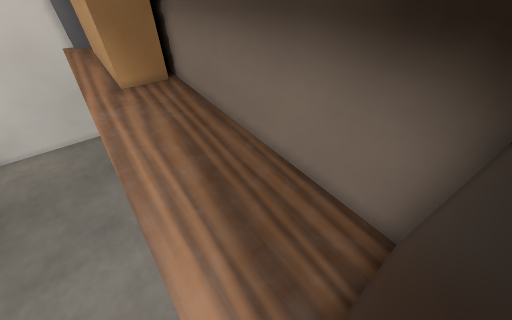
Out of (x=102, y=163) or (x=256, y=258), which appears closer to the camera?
(x=256, y=258)

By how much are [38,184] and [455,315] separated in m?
1.675

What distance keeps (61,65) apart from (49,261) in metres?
1.038

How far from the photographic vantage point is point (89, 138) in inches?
57.13

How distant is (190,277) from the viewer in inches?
12.16

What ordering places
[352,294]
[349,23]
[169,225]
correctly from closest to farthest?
[349,23]
[352,294]
[169,225]

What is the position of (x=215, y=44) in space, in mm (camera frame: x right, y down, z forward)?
(-109, -311, 549)

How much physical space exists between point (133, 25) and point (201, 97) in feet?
1.026

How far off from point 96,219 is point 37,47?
95.4 cm

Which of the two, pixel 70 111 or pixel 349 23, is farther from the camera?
pixel 70 111

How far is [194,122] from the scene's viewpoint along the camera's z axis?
620mm

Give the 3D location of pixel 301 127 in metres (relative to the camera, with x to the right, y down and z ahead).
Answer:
(0.095, -0.068, 0.426)

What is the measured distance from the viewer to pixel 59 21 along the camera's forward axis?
42.00 inches

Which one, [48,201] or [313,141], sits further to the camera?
[48,201]

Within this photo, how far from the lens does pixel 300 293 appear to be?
30.0 centimetres

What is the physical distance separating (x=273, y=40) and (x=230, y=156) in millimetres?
270

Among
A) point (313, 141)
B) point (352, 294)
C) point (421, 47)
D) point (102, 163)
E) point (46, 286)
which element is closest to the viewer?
point (421, 47)

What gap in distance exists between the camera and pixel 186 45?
0.687 metres

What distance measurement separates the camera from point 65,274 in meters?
0.819

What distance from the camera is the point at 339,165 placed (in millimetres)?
389

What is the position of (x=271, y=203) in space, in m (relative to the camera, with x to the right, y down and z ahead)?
(0.031, 0.088, 0.414)

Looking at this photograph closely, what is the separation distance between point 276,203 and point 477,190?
286mm

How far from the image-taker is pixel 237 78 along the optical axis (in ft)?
1.751
